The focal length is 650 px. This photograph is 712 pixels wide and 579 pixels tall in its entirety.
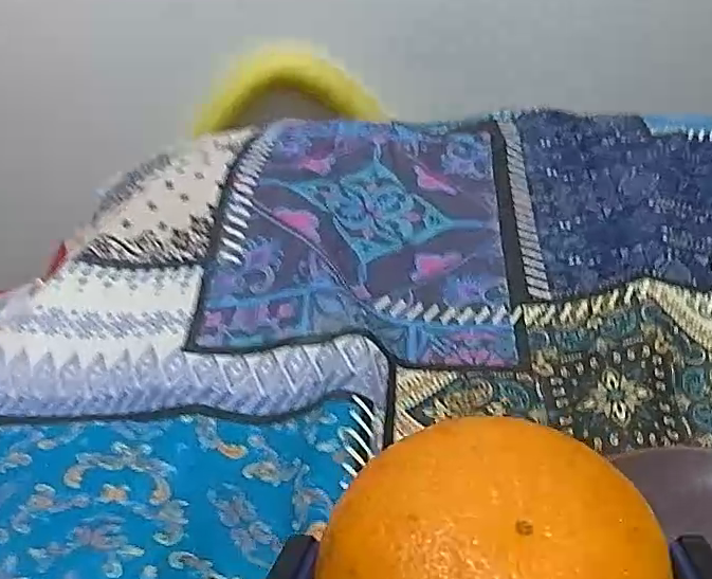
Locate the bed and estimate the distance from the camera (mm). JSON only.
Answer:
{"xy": [74, 524], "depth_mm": 249}

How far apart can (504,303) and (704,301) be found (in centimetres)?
12.7

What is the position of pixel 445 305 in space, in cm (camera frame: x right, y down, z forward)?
(5.4, 0.9, 39.0)

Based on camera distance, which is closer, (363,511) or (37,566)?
(363,511)

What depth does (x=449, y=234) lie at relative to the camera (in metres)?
0.443

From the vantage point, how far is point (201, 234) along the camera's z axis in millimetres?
414

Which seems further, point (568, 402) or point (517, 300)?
point (517, 300)

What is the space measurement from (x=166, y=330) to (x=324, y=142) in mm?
217

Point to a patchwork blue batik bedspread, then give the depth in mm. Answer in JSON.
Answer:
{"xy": [309, 375], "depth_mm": 328}

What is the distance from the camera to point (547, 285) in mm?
397

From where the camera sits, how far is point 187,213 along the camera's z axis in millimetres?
428

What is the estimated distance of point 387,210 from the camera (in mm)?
457

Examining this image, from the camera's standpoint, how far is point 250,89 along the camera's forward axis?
1162mm

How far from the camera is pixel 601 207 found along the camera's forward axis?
445mm

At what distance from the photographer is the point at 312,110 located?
120.3 cm

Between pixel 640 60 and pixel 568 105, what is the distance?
0.185 metres

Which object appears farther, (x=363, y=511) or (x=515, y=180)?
(x=515, y=180)

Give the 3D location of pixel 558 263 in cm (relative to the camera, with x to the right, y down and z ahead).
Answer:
(13.1, -1.9, 41.2)

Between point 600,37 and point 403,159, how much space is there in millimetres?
909
